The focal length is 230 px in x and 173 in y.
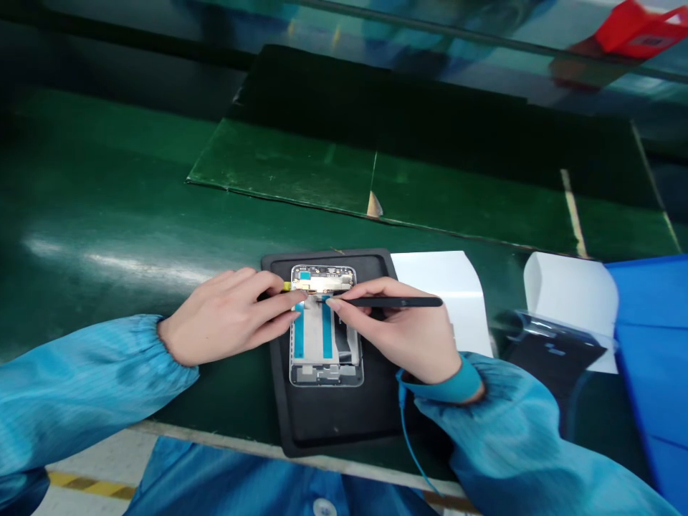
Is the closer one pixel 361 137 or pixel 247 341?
pixel 247 341

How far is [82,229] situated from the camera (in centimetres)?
19.6

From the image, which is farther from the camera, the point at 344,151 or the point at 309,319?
the point at 344,151

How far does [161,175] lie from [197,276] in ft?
0.64

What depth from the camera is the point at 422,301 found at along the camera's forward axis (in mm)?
211

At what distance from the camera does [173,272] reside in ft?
0.73

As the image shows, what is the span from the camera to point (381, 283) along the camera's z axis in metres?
0.23

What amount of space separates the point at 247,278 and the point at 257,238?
10.7cm

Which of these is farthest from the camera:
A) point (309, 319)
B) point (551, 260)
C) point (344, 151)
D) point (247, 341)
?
point (551, 260)

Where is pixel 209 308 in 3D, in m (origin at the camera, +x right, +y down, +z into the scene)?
(-0.108, 0.055, 0.165)

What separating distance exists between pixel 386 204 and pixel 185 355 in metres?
0.33

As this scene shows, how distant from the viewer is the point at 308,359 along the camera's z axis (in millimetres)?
239

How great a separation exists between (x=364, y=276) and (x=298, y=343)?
0.12 metres

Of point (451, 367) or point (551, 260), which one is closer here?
point (451, 367)

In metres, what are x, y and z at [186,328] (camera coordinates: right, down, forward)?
(-0.127, 0.077, 0.160)

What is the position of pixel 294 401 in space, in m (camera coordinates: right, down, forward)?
(-0.050, 0.188, 0.226)

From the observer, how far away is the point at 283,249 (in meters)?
0.28

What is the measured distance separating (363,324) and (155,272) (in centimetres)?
23.5

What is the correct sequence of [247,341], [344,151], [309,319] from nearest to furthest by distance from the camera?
[247,341]
[309,319]
[344,151]

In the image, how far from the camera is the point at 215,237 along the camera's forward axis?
252 millimetres

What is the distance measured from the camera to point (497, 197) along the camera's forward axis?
0.41m

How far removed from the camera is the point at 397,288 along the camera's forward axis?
22.5 cm

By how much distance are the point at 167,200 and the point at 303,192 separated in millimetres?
181
